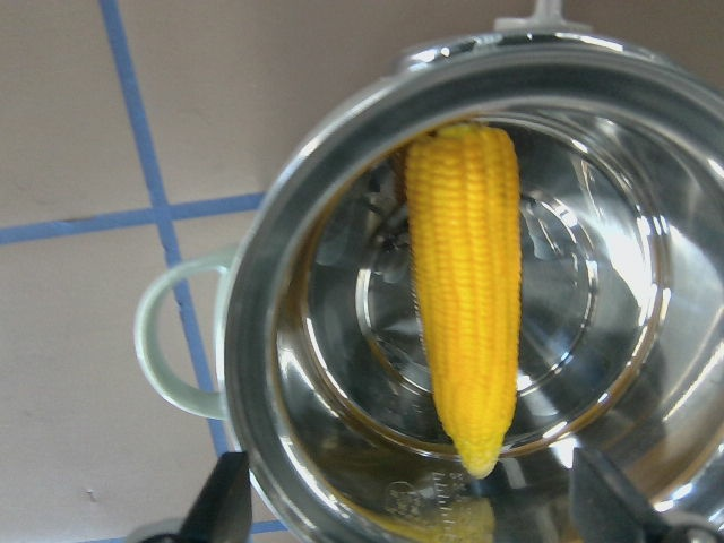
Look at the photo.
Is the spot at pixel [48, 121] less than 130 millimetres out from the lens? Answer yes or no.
No.

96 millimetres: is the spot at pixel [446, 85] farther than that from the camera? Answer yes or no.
Yes.

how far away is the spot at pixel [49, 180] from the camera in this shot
Depth: 298 millimetres.

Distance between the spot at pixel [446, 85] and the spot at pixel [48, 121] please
Close to 236 millimetres.

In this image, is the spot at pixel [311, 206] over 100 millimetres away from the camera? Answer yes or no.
Yes.

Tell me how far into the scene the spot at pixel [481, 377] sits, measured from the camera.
Roughly 240 millimetres.

